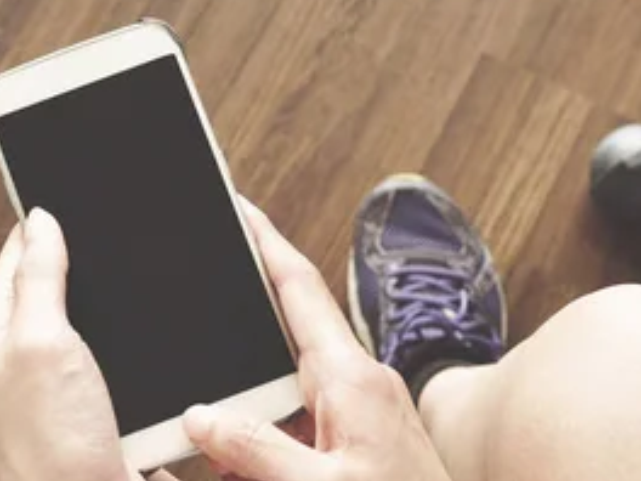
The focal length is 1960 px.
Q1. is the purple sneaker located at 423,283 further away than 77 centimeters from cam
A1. Yes

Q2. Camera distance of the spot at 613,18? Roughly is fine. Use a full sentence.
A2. Measured from the camera, the spot at 613,18 is 139 centimeters away.

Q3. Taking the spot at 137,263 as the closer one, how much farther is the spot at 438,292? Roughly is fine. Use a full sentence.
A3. Relative to the camera, the spot at 438,292 is deeper than the spot at 137,263 by 29 centimeters.

